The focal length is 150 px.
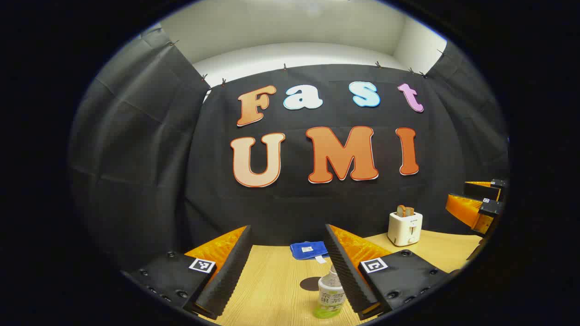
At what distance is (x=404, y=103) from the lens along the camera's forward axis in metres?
0.72

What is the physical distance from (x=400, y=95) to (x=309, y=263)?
1299 millimetres

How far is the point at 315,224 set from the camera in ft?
2.18

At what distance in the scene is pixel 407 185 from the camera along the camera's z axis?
0.62 m

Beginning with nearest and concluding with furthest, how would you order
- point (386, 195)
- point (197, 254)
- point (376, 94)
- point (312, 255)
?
point (197, 254)
point (312, 255)
point (386, 195)
point (376, 94)

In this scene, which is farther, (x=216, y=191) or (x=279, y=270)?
(x=216, y=191)

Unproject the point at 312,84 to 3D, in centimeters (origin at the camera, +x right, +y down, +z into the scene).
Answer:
(16.8, -65.1, 93.7)

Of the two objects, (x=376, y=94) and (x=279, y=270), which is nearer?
(x=279, y=270)

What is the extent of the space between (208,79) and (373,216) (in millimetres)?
2206

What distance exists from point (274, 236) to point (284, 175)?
0.37 meters

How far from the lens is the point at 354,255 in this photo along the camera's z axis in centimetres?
7.9

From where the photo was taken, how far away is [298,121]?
2.686 feet

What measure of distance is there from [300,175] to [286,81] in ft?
2.84

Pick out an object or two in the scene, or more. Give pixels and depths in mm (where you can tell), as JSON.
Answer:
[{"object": "wooden table", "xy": [274, 282]}, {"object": "clear water bottle", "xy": [329, 295]}, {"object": "blue cloth", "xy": [309, 250], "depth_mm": 568}, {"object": "white toaster", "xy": [404, 228], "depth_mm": 434}, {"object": "dark round coaster", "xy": [311, 283]}]

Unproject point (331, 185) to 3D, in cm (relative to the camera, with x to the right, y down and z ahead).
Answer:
(19.9, 12.0, 68.0)

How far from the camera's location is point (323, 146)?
0.73 meters

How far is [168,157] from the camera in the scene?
626 millimetres

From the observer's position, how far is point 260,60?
1338 mm
